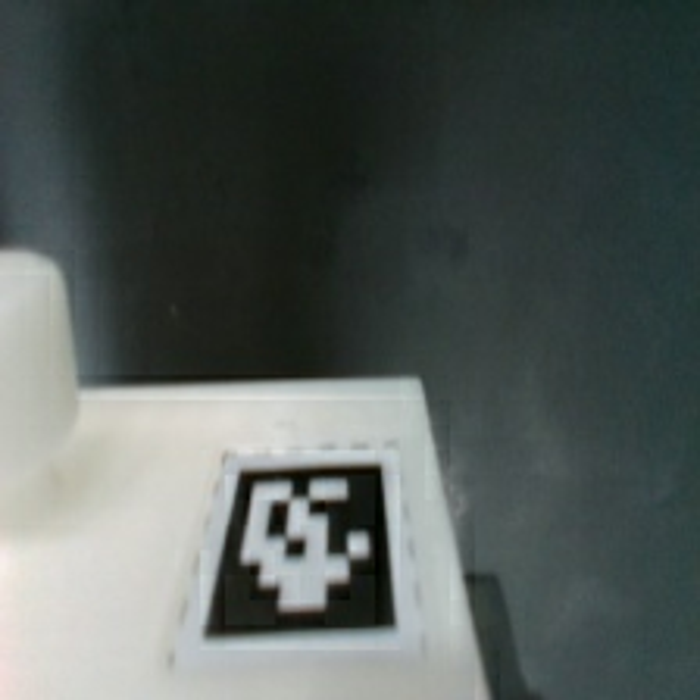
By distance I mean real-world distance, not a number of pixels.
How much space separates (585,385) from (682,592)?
0.053 meters

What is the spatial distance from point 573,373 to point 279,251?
0.082 metres

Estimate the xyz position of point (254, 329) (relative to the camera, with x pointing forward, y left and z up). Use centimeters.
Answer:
(13.3, 2.7, 0.2)

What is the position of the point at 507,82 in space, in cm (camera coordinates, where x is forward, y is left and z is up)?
(12.1, -3.7, 3.6)

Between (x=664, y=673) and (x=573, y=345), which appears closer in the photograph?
(x=573, y=345)

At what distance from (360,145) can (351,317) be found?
0.026m

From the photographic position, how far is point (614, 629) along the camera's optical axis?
153mm

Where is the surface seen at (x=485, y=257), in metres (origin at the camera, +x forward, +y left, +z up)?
(0.130, -0.034, 0.013)

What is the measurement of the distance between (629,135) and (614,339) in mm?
30

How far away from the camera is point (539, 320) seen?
0.133 m

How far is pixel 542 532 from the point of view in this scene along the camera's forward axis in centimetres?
14.6

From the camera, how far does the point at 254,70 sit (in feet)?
0.393

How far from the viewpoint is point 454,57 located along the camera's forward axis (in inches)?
4.72

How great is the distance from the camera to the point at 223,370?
5.30 inches

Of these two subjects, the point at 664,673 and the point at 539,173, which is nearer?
the point at 539,173

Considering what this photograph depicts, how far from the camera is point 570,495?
14.4cm

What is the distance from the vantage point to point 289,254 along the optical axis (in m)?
0.129

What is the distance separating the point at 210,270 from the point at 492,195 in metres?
0.074

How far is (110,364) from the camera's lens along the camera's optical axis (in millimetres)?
134

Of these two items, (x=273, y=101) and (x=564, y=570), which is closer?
(x=273, y=101)

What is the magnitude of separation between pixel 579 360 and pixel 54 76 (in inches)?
5.53
